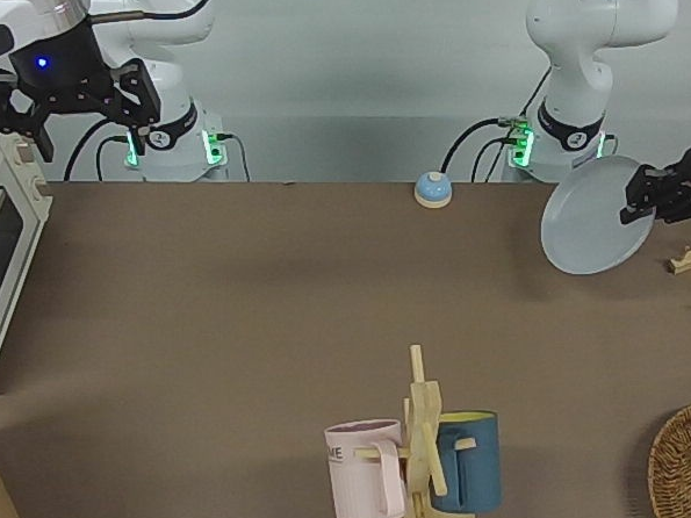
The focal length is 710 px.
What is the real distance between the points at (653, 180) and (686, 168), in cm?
4.3
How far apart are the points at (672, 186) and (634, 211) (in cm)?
7.3
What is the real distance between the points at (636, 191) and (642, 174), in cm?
2.4
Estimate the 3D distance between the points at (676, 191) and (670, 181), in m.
0.017
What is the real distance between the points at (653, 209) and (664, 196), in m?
0.051
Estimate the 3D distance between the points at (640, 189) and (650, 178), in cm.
1.9
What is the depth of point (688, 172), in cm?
88.9
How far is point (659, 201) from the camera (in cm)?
94.1
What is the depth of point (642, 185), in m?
0.918
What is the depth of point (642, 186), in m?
0.918
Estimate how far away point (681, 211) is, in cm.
97.5
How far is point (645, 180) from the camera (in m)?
0.914
